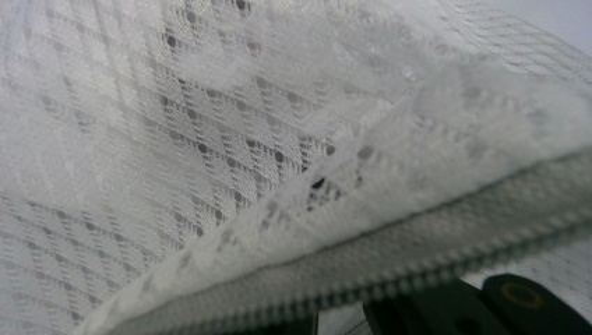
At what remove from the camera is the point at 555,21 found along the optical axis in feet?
0.717

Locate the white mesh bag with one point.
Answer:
(210, 140)
